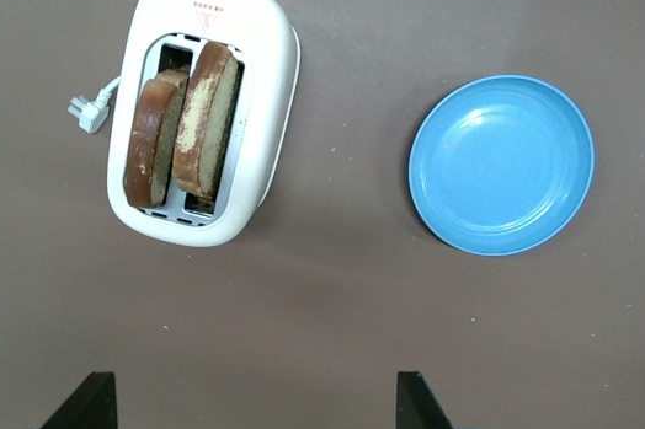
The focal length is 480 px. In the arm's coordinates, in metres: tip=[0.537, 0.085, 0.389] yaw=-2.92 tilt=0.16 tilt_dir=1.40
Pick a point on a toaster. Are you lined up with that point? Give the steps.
Toaster: pixel (266, 62)
Going straight down, the gripper lands at: (300, 173)
Error right in the image ≈ -0.019 m
Error up in the image ≈ 0.118 m
Image right, in the arm's axes = (cos(yaw), sin(yaw)) = (cos(-2.92), sin(-2.92)) = (-0.976, -0.220)
Image up, in the arm's axes = (-sin(yaw), cos(yaw)) = (0.220, -0.976)
Move = error right · image right + error up · image up = -0.019 · (-0.976, -0.220) + 0.118 · (0.220, -0.976) = (0.045, -0.111) m
Target = tip + move = (0.537, 0.085) + (0.045, -0.111) = (0.582, -0.026) m
Length of the move = √(0.045² + (-0.111)²) = 0.120 m
Lined up (within 0.02 m)? 0.120 ≥ 0.02, so no
